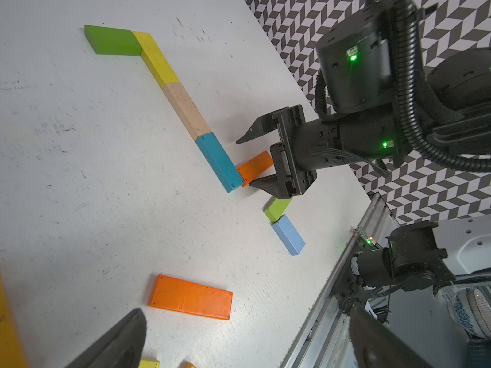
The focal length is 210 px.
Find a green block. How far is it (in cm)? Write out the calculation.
Location: (111, 41)
Endpoints: (111, 54), (114, 28)
Span in the image = √((114 − 111)² + (54 − 28)²) = 26 px
Physical span ≈ 3.7 cm
Depth = focal length × physical span ÷ span in the image = 210 × 3.7 ÷ 26 = 29.9 cm
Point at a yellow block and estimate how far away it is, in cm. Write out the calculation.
Location: (158, 65)
Endpoints: (137, 31), (169, 82)
Span in the image = √((169 − 137)² + (82 − 31)²) = 60 px
Physical span ≈ 8.9 cm
Depth = focal length × physical span ÷ span in the image = 210 × 8.9 ÷ 60 = 31.1 cm
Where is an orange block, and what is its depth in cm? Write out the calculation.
Location: (179, 295)
Endpoints: (153, 289), (230, 309)
Span in the image = √((230 − 153)² + (309 − 289)²) = 80 px
Physical span ≈ 9.0 cm
Depth = focal length × physical span ÷ span in the image = 210 × 9.0 ÷ 80 = 23.6 cm
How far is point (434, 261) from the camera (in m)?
0.283
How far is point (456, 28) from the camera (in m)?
0.421
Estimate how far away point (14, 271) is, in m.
0.165
